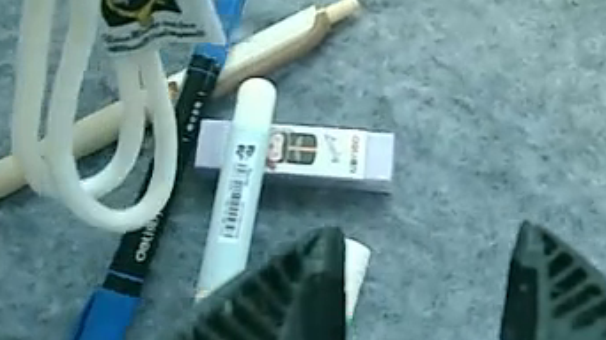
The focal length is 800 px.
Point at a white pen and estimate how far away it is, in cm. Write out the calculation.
Location: (245, 162)
Endpoints: (216, 186), (260, 194)
Apparent size = sqrt((260 - 216)^2 + (194 - 186)^2) = 45 px
True size: about 1.3 cm
Depth = focal length * true size / apparent size = 800 * 1.3 / 45 = 23.1 cm
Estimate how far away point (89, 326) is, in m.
0.23
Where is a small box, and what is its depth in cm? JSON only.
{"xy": [323, 156], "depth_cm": 24.2}
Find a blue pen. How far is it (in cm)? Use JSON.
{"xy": [107, 316], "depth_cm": 22.6}
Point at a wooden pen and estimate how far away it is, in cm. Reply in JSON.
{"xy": [284, 41], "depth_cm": 26.3}
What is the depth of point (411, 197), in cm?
25.2
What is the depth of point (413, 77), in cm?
26.8
